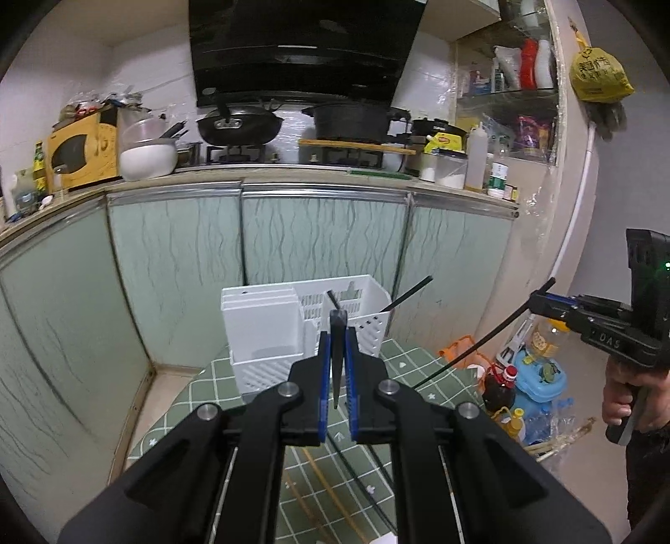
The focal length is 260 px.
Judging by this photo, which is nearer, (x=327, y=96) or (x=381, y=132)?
(x=381, y=132)

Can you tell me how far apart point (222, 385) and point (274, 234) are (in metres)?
0.41

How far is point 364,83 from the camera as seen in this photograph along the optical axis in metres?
0.87

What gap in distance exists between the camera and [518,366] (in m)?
0.73

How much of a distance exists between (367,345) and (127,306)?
820mm

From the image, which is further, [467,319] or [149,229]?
[467,319]

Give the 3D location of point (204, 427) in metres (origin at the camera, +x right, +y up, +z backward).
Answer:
(-0.038, -0.043, -0.059)

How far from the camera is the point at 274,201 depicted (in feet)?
2.05

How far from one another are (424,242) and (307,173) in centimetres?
38.4

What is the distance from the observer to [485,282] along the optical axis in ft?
2.75

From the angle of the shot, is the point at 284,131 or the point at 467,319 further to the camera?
the point at 284,131

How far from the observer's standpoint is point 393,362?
0.50 metres

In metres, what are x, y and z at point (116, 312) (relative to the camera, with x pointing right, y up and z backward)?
(-0.711, -0.114, -0.609)

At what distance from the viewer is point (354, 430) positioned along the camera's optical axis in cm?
6.5

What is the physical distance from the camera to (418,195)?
65.5cm

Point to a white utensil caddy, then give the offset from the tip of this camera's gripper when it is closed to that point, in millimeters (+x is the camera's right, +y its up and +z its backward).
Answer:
[268,331], offset (-91, -39, -212)

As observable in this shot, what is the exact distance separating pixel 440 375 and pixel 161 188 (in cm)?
81.2

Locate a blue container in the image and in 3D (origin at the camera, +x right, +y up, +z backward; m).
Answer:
[540, 377], at (0.757, -0.367, -0.668)

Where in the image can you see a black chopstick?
(336,360)

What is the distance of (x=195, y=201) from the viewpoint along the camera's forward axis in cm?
58.2

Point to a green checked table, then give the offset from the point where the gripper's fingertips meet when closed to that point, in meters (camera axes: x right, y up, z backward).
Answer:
(210, 377), offset (-0.231, -0.150, -0.280)

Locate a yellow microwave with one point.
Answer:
[80, 147]
